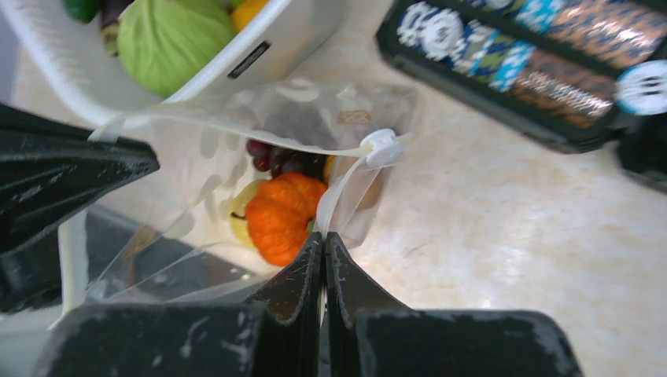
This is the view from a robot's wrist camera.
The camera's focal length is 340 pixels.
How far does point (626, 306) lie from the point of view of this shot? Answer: 0.311 metres
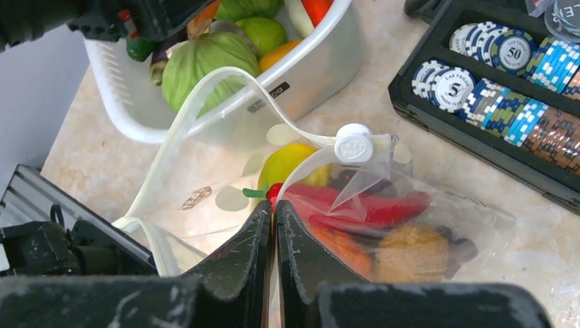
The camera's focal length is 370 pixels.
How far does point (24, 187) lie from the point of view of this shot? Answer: 0.631 metres
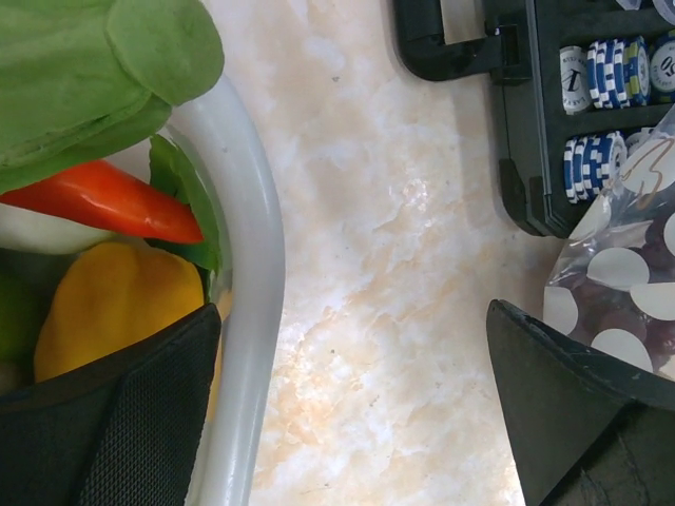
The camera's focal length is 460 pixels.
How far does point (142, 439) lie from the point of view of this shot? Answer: 0.093 metres
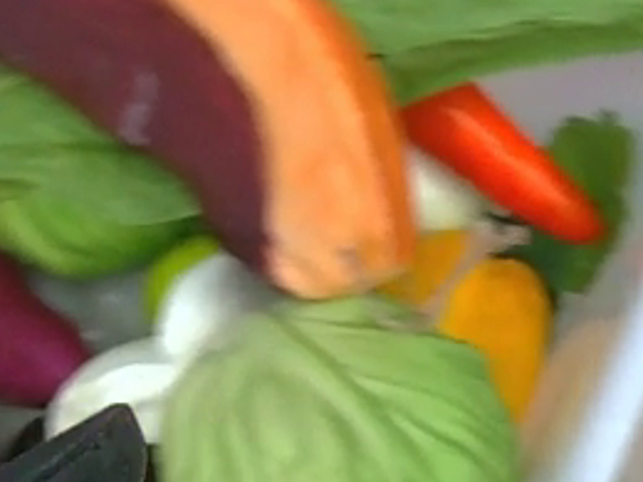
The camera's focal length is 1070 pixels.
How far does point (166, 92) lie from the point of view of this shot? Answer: 0.311 metres
